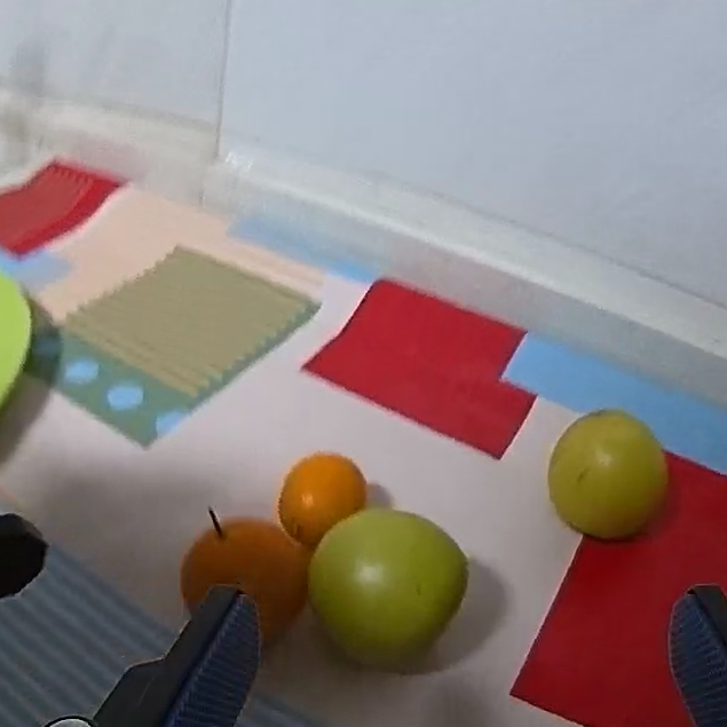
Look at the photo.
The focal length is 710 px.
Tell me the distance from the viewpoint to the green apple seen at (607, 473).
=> I'd estimate 26.2 centimetres.
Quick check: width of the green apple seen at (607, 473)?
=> Approximately 4.7 centimetres.
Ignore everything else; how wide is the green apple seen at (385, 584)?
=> 4.5 centimetres, roughly.
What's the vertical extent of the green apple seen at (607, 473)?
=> It's 4.3 centimetres tall.
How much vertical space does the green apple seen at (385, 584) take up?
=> I'd say 4.5 centimetres.
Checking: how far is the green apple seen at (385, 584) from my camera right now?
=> It's roughly 19.6 centimetres from the lens.
